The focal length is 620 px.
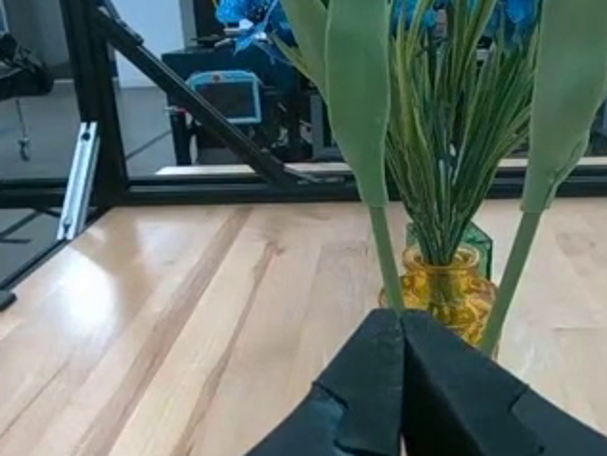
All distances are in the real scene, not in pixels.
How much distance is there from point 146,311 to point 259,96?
230.6cm

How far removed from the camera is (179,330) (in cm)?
48.9

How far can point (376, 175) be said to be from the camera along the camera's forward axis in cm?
16.5

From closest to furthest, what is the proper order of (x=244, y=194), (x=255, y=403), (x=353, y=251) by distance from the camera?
(x=255, y=403) → (x=353, y=251) → (x=244, y=194)

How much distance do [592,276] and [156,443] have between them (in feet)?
1.246

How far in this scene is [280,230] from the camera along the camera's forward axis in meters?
0.675

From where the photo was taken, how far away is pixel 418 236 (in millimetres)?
342

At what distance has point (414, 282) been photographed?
34.5 cm

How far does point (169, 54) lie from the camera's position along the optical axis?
9.101 ft

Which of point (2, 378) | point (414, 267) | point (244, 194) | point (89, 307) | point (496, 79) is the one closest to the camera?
point (496, 79)

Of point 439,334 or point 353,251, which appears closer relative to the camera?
point 439,334

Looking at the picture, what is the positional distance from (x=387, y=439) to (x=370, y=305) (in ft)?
1.461

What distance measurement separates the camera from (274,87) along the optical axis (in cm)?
278.1

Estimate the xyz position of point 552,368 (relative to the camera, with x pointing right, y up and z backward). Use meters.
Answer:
(0.166, -0.094, -0.401)

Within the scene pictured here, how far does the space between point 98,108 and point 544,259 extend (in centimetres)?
52.9

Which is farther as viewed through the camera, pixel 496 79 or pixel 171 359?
pixel 171 359

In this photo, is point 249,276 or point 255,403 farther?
point 249,276

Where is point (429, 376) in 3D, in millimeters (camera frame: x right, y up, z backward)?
(17, -19, -80)

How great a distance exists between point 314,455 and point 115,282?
1.796 ft

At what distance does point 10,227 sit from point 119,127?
2.899 meters

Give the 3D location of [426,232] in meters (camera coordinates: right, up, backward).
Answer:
(0.067, -0.003, -0.335)

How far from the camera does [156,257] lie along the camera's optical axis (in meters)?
0.630

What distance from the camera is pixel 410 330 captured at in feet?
0.308
